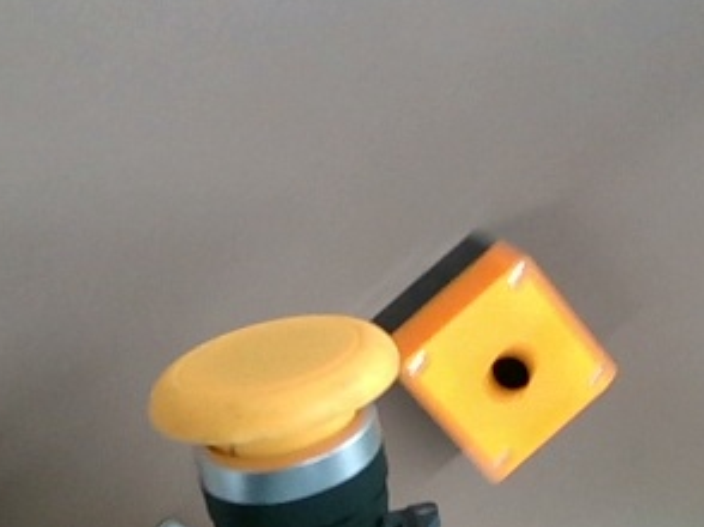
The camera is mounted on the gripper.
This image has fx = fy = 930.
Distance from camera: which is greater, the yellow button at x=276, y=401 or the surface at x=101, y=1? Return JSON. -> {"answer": "surface at x=101, y=1"}
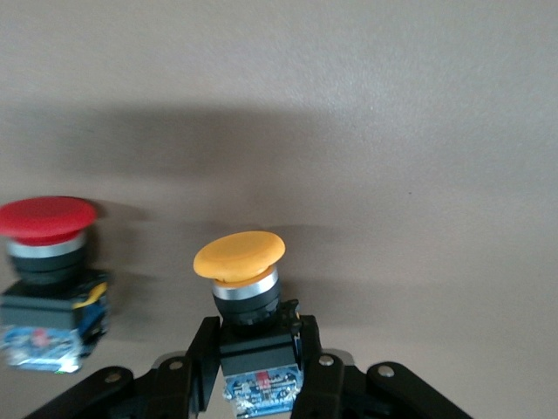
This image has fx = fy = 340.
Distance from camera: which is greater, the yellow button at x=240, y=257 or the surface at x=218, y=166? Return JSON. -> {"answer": "surface at x=218, y=166"}
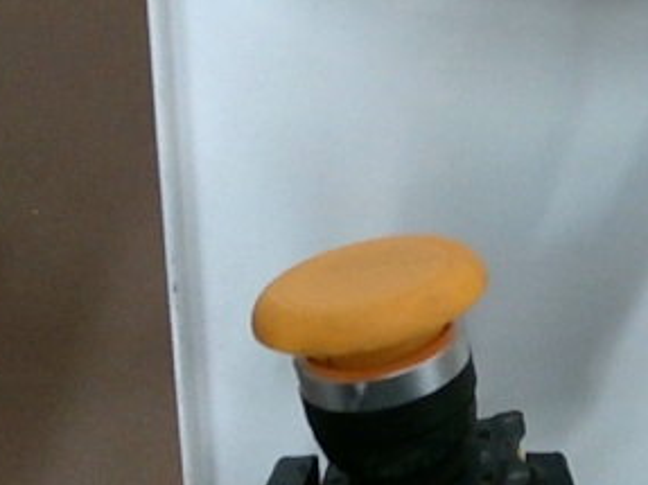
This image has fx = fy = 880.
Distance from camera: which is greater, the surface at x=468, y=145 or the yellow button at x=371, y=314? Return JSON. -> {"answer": "surface at x=468, y=145"}
